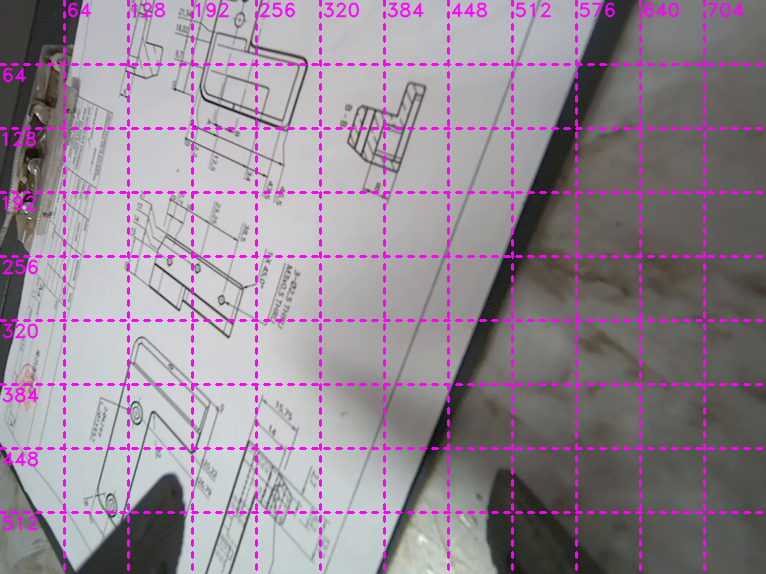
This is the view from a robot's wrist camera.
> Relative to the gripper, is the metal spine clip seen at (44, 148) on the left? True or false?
true
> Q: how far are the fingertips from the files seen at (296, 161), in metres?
0.083 metres
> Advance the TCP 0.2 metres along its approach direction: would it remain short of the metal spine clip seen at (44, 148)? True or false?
false
